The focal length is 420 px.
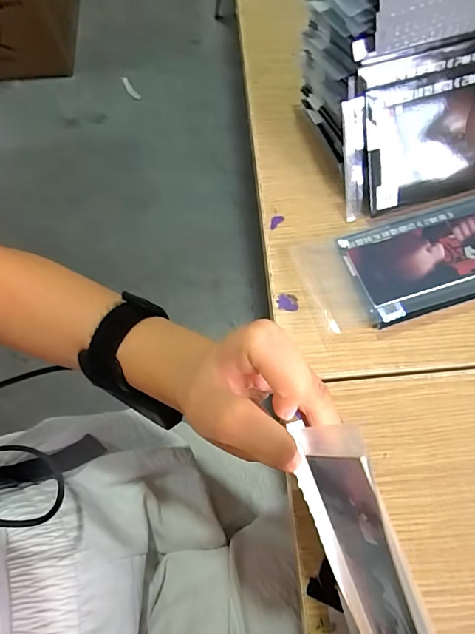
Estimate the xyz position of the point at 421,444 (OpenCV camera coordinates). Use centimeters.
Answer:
(11.4, 8.0, 24.8)

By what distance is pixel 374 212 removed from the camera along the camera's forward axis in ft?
1.056

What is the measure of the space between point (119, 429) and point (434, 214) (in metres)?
0.363

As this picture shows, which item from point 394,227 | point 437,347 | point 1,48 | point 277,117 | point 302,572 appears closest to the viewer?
point 302,572

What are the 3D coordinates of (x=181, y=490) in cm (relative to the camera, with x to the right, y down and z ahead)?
(-5.7, 18.0, 41.0)

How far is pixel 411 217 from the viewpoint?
31.4 cm

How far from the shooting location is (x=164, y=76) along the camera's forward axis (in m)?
1.514

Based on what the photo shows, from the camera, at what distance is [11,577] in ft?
0.962

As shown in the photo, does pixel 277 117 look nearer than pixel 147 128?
Yes

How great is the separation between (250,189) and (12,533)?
1040mm

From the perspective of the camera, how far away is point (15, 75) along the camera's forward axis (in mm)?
1491

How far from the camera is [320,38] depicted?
12.40 inches

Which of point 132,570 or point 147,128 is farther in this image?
point 147,128

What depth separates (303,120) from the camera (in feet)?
1.176

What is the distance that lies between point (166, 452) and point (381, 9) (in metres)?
0.381

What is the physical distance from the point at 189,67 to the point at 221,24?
0.168 metres

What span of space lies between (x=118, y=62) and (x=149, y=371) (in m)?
1.542

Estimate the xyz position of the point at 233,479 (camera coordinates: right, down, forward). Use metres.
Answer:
(-0.004, 0.183, 0.445)

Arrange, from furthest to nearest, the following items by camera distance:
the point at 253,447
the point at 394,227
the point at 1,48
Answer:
1. the point at 1,48
2. the point at 394,227
3. the point at 253,447

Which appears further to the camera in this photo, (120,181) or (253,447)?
(120,181)

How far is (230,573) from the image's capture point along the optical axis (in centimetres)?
35.9

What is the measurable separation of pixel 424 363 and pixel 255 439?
0.166 meters

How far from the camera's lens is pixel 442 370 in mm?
268
